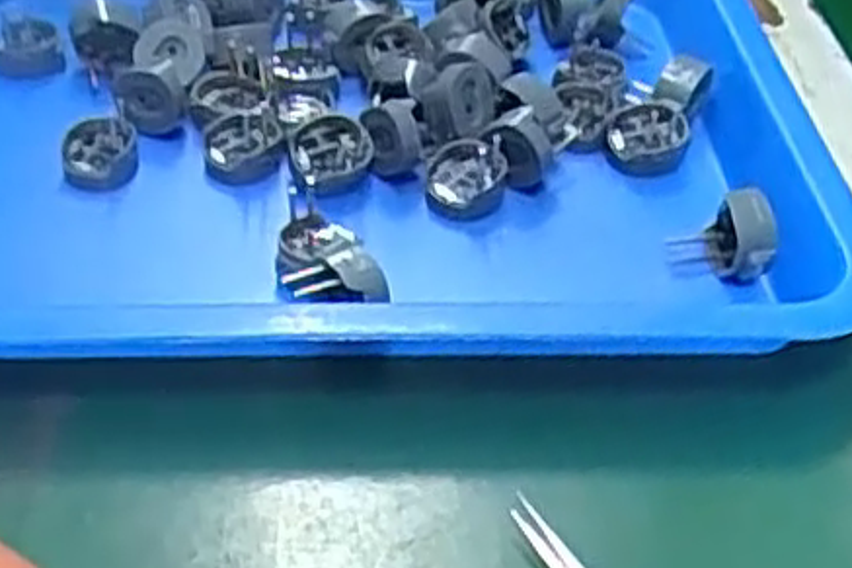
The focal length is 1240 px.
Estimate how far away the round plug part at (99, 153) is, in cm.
44.4
